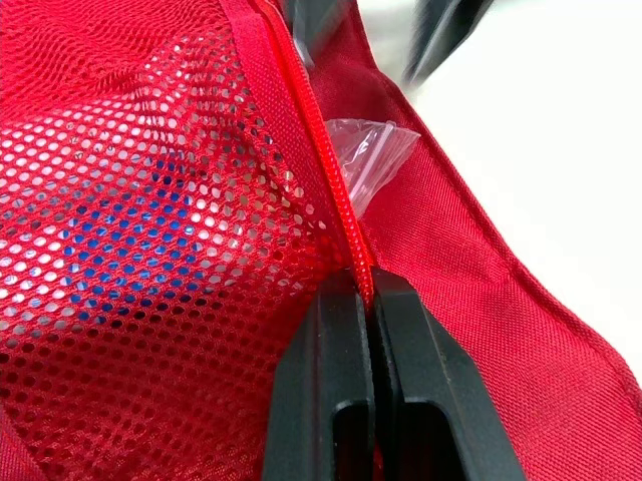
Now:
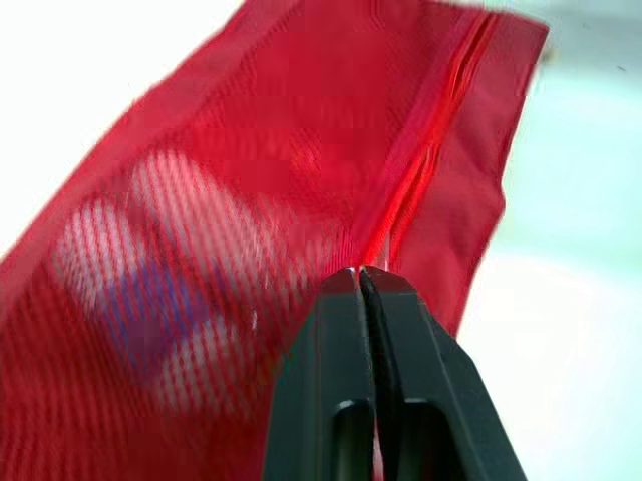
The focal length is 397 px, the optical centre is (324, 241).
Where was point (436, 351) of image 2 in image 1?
on the gripper
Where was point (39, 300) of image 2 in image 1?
out of view
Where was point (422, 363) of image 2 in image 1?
on the gripper
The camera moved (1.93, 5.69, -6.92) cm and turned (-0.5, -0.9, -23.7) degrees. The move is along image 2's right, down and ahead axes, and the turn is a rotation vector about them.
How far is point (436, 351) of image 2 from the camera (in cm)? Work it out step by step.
Match in image 1: it moves with the camera, so can't triangulate
Estimated depth ≈ 6.3 cm
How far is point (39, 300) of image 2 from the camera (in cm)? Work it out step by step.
Match in image 1: out of view, so can't triangulate
Estimated depth ≈ 11.5 cm
